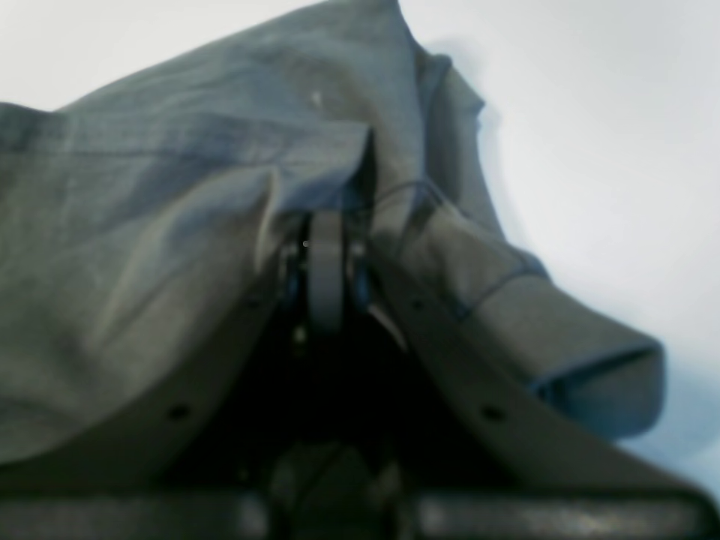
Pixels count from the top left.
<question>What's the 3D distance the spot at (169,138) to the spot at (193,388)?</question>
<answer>12.6 centimeters.</answer>
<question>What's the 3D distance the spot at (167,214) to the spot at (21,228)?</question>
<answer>6.6 centimeters.</answer>
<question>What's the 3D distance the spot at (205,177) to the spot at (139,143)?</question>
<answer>3.2 centimeters.</answer>
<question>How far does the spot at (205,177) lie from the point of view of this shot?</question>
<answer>15.3 centimeters.</answer>
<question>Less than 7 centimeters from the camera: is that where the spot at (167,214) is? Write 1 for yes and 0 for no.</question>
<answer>0</answer>
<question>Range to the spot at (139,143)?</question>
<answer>15.7 centimeters.</answer>
